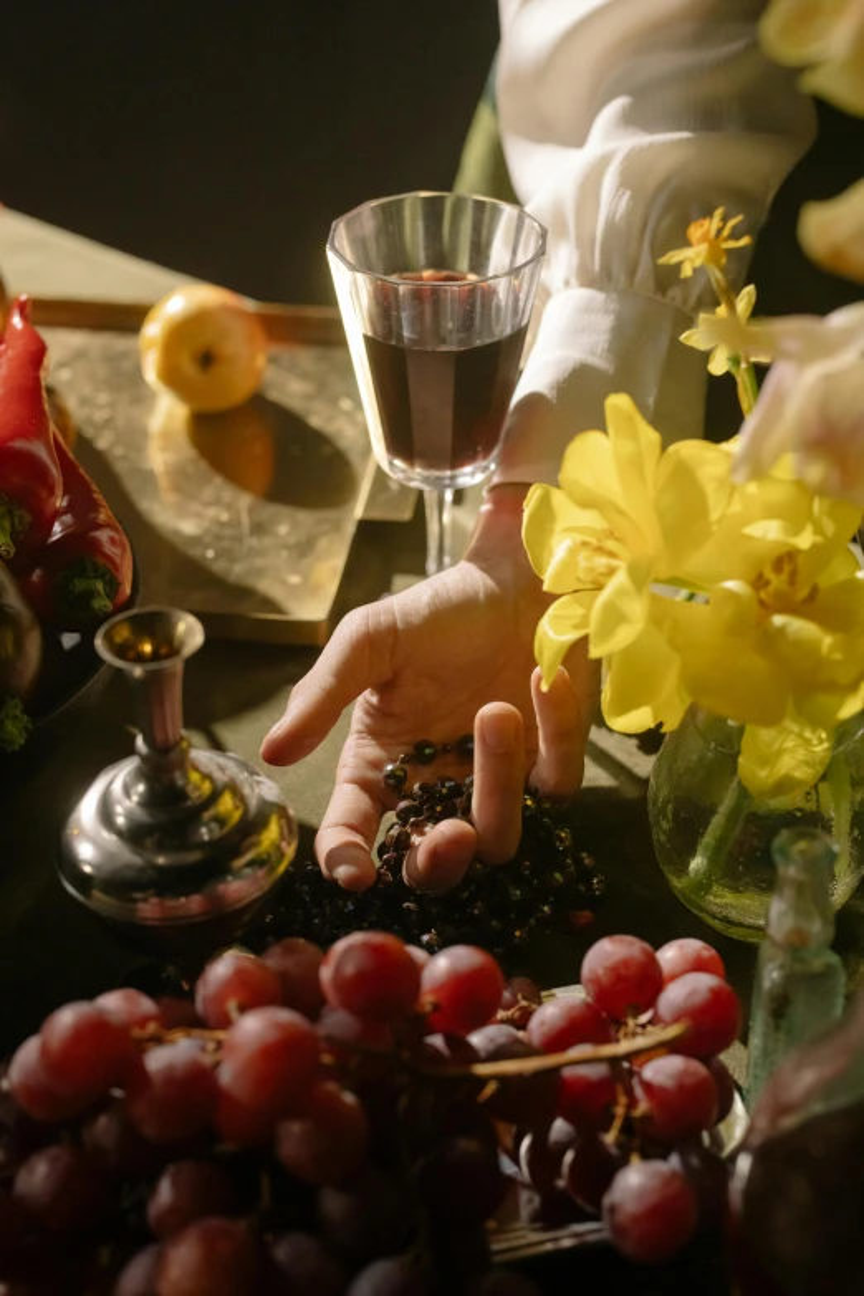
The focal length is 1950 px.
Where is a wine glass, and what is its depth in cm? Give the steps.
Position in the image: (437, 335)
Edges: (434, 196), (437, 570)
Size in the image = √((437 - 434)² + (570 - 196)²) = 374 px
True size ≈ 13.8 cm
Distance from the camera = focal length · true size / size in the image = 1950 · 13.8 / 374 = 72.0 cm
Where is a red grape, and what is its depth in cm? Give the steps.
Position in the image: (268, 1060)
Edges: (252, 1106), (288, 1008)
Size in the image = √((288 - 252)² + (1106 - 1008)²) = 104 px
True size ≈ 2.5 cm
Distance from the camera = focal length · true size / size in the image = 1950 · 2.5 / 104 = 46.9 cm
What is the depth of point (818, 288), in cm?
89.8
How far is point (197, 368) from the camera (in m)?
0.870
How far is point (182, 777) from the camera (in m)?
0.518
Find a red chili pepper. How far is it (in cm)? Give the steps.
Position in the image: (81, 555)
Edges: (62, 441), (78, 628)
Size in the image = √((78 - 62)² + (628 - 441)²) = 188 px
True size ≈ 6.8 cm
Distance from the camera = focal length · true size / size in the image = 1950 · 6.8 / 188 = 70.5 cm
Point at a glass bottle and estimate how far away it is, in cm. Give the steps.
Position in the image: (795, 954)
Edges: (752, 1099), (811, 828)
Size in the image = √((811 - 752)² + (1099 - 828)²) = 277 px
True size ≈ 6.9 cm
Distance from the camera = focal length · true size / size in the image = 1950 · 6.9 / 277 = 48.6 cm
